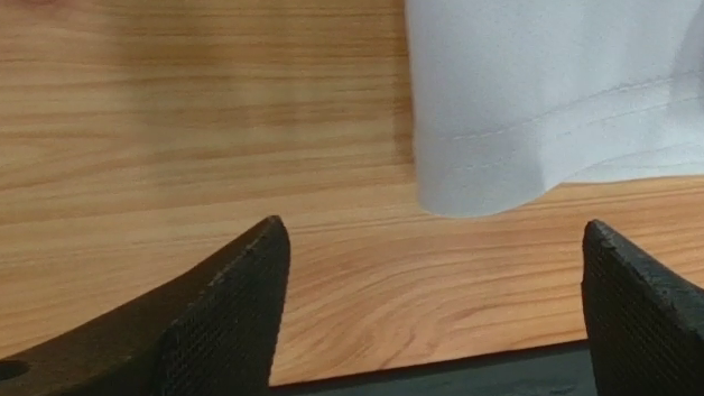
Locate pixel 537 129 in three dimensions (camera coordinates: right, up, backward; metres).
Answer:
(0.043, 0.016, -0.165)

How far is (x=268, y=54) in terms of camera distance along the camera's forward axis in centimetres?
15.0

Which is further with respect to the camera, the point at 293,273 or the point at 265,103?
the point at 293,273

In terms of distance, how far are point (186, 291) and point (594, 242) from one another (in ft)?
0.237

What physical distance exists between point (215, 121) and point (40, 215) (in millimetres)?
43

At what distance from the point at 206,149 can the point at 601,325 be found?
0.293 ft

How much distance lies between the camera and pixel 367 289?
19.2 cm

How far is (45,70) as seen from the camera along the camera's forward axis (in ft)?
0.479

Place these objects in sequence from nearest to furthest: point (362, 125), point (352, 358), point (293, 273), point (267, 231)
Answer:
point (267, 231) → point (362, 125) → point (293, 273) → point (352, 358)

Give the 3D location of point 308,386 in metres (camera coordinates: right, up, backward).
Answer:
(-0.011, -0.052, -0.210)

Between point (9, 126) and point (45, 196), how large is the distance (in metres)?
0.018

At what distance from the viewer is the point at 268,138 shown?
16.2 centimetres

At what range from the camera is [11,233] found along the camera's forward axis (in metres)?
0.167

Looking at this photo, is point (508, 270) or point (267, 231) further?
point (508, 270)

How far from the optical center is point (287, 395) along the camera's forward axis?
8.25 inches

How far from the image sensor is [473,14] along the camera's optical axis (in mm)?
150

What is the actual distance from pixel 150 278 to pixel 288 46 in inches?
2.64

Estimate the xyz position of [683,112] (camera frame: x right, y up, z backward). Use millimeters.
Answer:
(82, 21, -172)

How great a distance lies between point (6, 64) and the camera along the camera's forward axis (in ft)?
0.474

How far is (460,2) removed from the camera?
149 mm

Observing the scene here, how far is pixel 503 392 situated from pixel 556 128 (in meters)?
0.094

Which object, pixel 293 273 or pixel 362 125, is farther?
pixel 293 273

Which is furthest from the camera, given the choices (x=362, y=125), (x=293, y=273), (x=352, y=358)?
(x=352, y=358)
